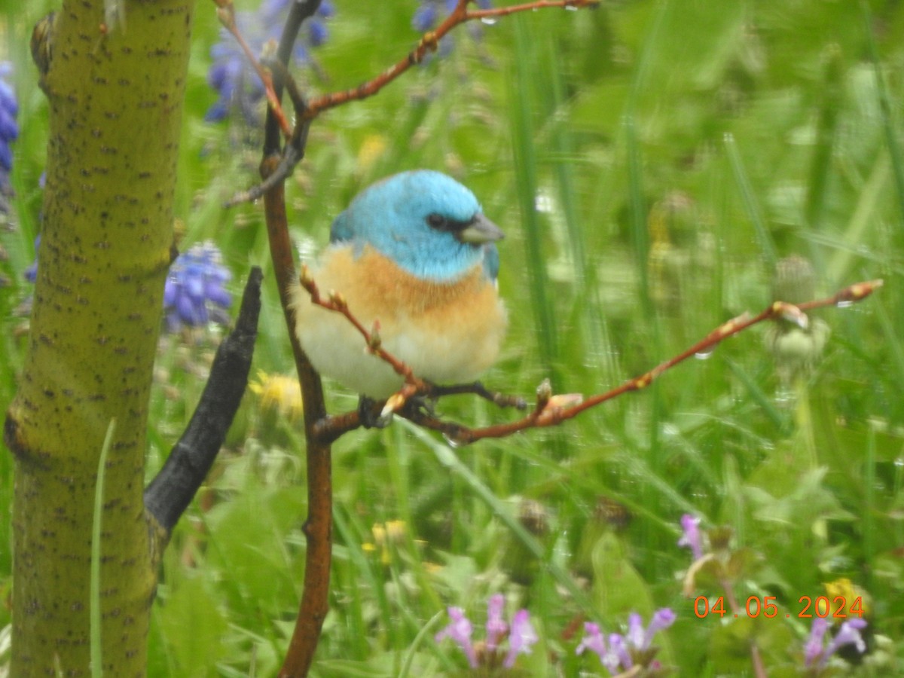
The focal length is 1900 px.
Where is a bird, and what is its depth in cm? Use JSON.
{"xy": [406, 286], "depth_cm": 51.1}
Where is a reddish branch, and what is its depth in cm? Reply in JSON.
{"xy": [545, 399], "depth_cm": 40.6}
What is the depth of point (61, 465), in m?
0.414
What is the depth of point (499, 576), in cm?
56.3
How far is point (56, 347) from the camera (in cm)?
40.4
